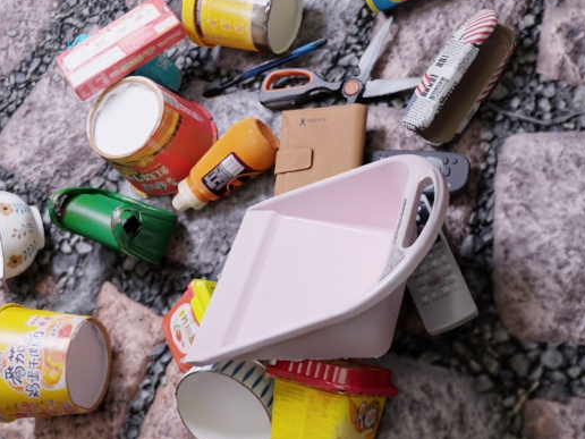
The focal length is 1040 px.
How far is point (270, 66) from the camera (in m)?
1.286
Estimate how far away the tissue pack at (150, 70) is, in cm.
135.2
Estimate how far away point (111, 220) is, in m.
1.211
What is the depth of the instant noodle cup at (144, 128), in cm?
128.1
